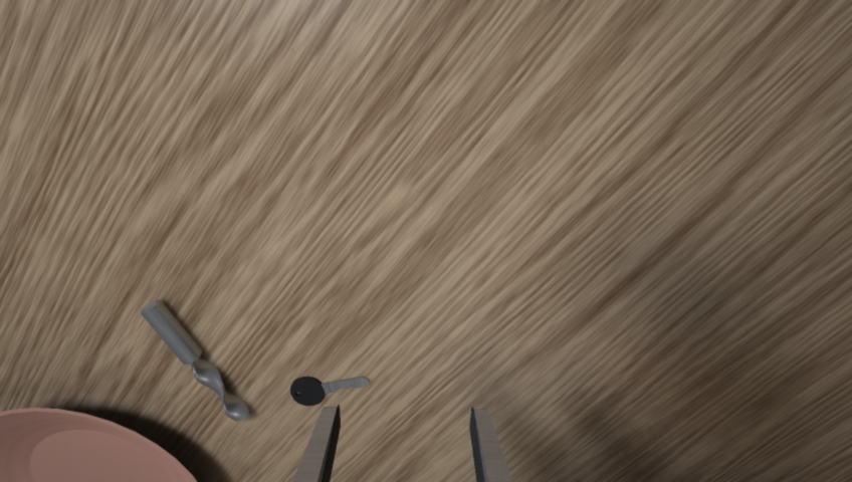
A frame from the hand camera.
Please check if the fingers are aligned to the surface at [497, 178] within 3 cm. Return a boolean.
=> False
Per the end effector's camera, does it need to go up or down to point at the surface at [808, 451]?
=> Down
How far is the drill bit from the end effector fingertips?
=> About 19.5 cm
how far ahead of the gripper tips is the key along its axis
=> About 12.5 cm
Please state the horizontal and vertical adjustment that aligns the gripper's axis with the surface at [77, 435].
=> 23.6 cm left; 14.6 cm down
Based on this wrist cam shot, is the key left of where the TCP is now? Return a boolean.
=> True
left or right of the jaws: the surface at [808, 451]
=> Right
how much further does the gripper need to advance to be level with the surface at [77, 435]
=> About 13.0 cm
